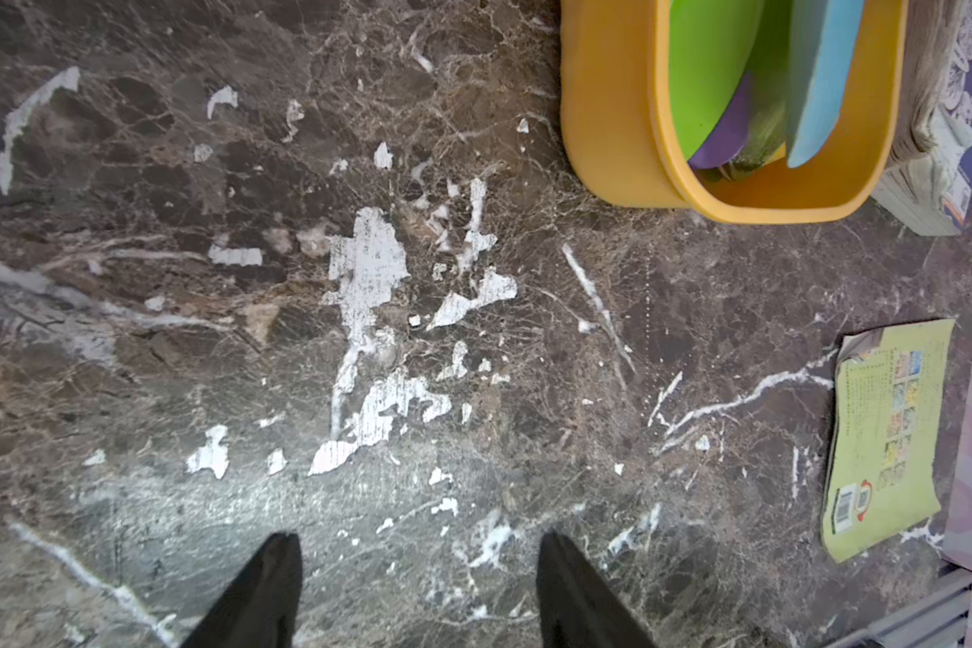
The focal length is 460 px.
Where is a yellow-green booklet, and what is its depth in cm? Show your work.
Location: (891, 365)
Endpoints: (879, 541), (895, 326)
Span in pixels = √((895 - 879)² + (541 - 326)²) = 216 px
True span ≈ 17.9 cm
Depth = focal length · true span / span in pixels = 460 · 17.9 / 216 = 38.1 cm
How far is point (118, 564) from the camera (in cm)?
16.0
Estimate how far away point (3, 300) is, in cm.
14.1
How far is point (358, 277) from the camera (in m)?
0.186
